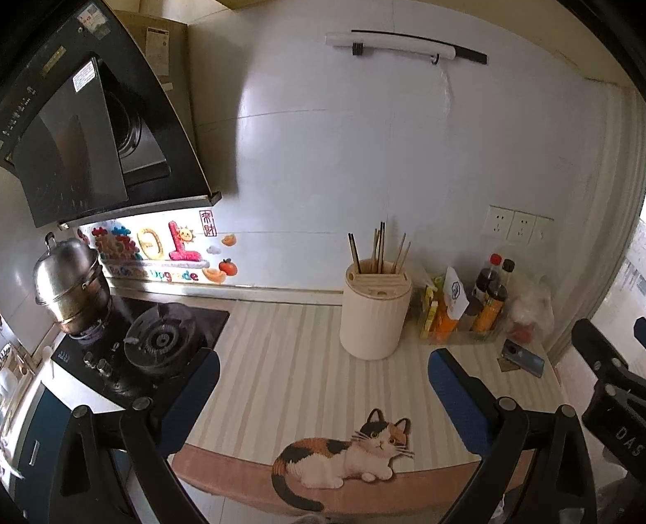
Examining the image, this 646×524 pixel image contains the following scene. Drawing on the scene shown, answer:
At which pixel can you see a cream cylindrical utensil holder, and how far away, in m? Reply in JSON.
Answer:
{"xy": [375, 312], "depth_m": 0.463}

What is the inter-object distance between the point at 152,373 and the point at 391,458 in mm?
559

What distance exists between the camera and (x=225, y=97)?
1.385 ft

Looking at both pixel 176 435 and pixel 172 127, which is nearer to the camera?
pixel 176 435

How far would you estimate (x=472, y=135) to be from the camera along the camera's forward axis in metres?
0.423

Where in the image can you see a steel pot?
(71, 280)

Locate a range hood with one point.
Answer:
(88,128)

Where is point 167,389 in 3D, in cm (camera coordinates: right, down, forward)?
(-5.9, 4.8, 7.3)

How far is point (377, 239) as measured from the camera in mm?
533

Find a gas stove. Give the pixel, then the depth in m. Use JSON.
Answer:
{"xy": [154, 340], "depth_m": 0.549}

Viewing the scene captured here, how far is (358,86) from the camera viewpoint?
0.403m

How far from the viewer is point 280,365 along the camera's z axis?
0.543m

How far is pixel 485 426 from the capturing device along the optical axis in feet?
0.194

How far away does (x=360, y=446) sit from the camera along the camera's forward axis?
37.9 centimetres

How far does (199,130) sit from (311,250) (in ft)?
1.319

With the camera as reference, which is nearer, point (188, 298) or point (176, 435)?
point (176, 435)

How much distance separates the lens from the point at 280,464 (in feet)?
1.143

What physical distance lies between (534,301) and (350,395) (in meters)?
0.524

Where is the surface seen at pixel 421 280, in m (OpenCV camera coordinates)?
(0.229, 0.041, 0.554)

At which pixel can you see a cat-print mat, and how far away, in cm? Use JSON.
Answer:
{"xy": [349, 454], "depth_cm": 36.7}

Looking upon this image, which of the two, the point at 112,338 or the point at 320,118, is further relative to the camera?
the point at 112,338

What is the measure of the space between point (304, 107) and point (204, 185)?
9.96 inches
